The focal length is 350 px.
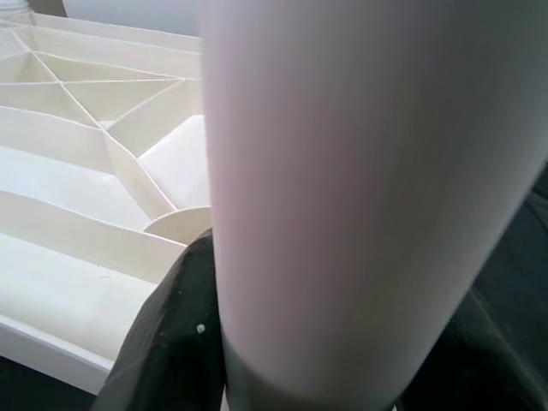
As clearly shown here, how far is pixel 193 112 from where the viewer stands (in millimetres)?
246

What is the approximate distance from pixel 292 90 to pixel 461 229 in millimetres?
31

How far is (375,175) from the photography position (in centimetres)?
4.3

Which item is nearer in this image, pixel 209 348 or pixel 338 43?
pixel 338 43

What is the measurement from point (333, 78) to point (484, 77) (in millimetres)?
16

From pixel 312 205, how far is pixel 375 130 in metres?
0.013

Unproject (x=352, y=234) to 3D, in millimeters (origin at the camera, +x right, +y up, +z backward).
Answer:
(11, -5, -48)

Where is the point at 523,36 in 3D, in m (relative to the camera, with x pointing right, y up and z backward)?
(0.026, 0.017, -0.036)

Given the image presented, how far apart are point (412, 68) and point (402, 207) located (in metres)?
0.017

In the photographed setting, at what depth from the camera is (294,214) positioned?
0.048 meters

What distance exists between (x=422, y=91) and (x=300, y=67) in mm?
14

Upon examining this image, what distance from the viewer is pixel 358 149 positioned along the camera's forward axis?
0.138ft

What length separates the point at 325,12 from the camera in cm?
3.7

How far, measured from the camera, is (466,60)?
3.7 centimetres

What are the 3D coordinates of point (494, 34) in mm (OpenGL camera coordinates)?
(23, 17, -36)

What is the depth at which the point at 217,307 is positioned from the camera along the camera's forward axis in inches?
2.38

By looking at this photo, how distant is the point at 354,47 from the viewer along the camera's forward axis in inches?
1.47

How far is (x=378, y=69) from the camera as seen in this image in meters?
0.038
